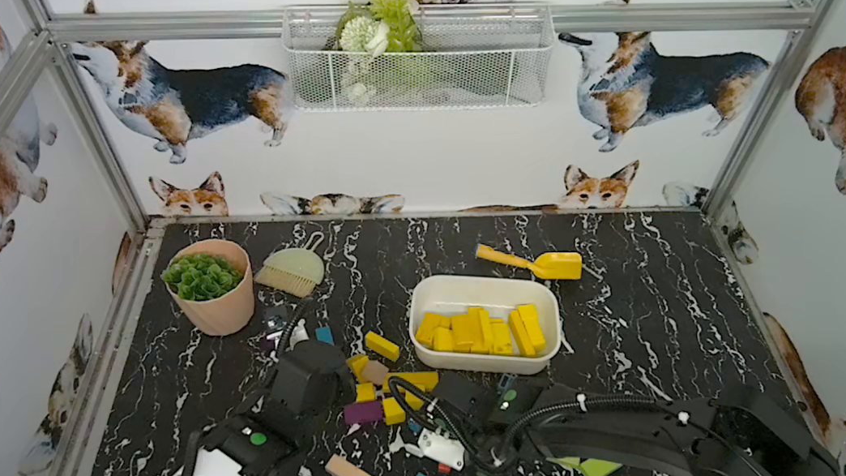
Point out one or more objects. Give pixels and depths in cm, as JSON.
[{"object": "terracotta pot with plant", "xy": [212, 281], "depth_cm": 97.5}, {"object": "artificial fern and flower", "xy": [386, 23], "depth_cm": 83.5}, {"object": "yellow toy shovel", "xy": [550, 265], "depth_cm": 115.2}]
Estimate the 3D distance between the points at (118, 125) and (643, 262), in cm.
101.2
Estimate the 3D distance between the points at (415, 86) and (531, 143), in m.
0.34
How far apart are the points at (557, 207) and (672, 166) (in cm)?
23.5
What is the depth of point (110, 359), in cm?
105.8
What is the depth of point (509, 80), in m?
0.90
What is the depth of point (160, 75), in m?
1.03
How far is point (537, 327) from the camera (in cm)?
104.0
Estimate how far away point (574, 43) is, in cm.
100.6
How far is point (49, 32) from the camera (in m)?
0.93
